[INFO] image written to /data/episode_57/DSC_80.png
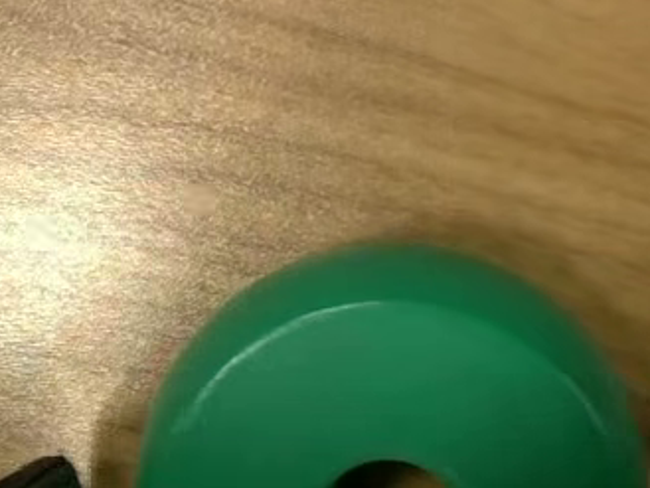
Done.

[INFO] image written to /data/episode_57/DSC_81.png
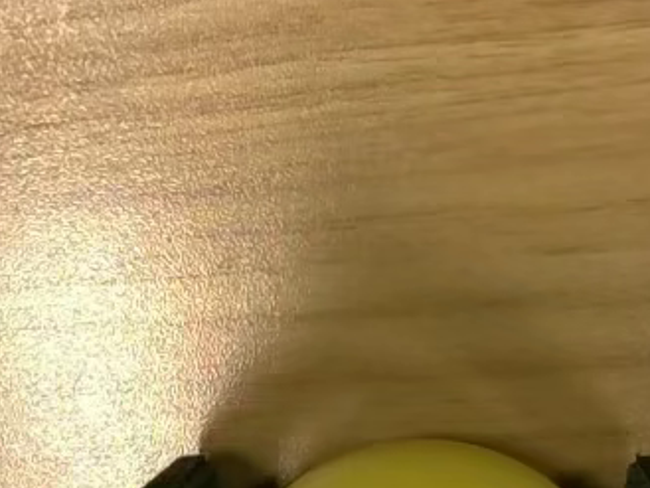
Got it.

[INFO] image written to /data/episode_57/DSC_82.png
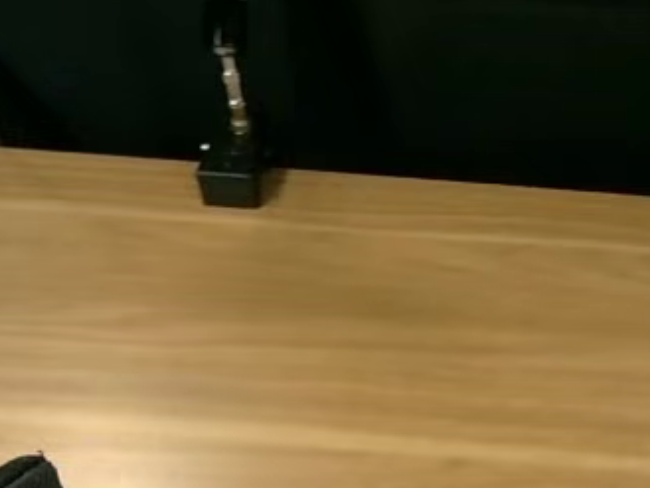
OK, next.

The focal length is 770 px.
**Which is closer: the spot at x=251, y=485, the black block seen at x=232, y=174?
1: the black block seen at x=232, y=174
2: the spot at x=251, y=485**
2

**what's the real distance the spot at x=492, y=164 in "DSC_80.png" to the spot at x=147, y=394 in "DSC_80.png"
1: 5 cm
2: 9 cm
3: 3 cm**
1

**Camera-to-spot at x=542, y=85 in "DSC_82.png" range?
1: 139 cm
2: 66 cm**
2

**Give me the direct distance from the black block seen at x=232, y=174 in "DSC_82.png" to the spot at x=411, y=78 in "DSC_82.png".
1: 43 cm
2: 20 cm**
2

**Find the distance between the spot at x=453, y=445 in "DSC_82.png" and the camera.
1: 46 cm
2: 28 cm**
1

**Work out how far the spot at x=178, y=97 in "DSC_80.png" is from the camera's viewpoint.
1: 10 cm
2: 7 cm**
1

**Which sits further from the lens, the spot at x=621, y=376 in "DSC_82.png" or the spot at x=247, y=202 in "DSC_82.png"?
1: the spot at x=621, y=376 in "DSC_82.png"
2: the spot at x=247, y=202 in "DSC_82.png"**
2

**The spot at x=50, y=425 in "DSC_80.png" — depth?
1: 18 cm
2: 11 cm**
2

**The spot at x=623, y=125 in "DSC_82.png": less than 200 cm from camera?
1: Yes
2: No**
1

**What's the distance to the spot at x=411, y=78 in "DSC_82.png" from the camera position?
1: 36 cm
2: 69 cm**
2

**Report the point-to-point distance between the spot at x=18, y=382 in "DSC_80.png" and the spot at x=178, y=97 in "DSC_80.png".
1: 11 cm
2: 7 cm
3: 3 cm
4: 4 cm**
4

